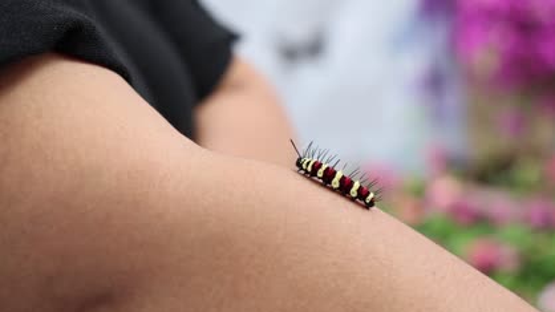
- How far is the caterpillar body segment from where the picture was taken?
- Approx. 18.1 inches
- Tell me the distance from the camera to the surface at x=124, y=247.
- Approx. 16.8 inches
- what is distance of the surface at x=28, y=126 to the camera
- Approx. 16.7 inches
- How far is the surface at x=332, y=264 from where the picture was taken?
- Approx. 17.1 inches
